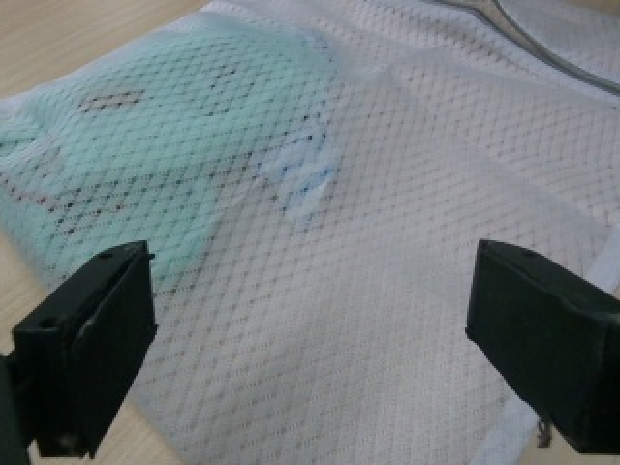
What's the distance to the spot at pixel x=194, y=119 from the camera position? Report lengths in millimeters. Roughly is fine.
197 millimeters.

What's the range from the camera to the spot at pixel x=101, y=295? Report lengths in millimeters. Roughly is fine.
Roughly 72 millimeters from the viewpoint.

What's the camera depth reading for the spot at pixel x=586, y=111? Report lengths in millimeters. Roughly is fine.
About 253 millimeters.

